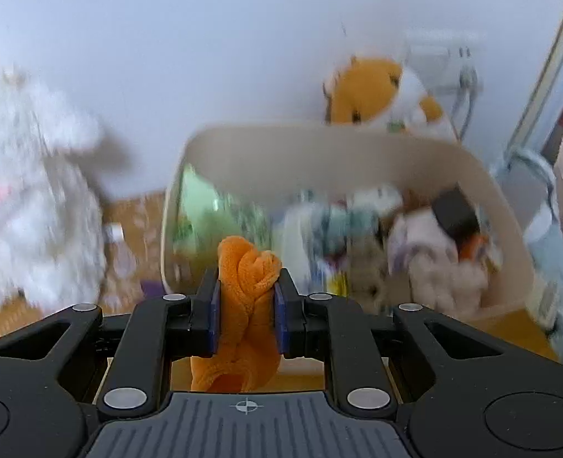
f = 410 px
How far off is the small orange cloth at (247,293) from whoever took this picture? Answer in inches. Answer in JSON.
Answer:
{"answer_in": 5.1}
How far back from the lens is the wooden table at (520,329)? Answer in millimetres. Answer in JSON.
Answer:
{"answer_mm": 406}
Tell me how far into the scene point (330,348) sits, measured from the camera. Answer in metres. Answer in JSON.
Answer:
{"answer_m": 0.083}
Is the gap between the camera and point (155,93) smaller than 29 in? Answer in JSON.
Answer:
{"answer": true}
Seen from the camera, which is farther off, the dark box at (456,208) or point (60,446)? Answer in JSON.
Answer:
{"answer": "dark box at (456,208)"}
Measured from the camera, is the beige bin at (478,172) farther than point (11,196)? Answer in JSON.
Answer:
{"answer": true}
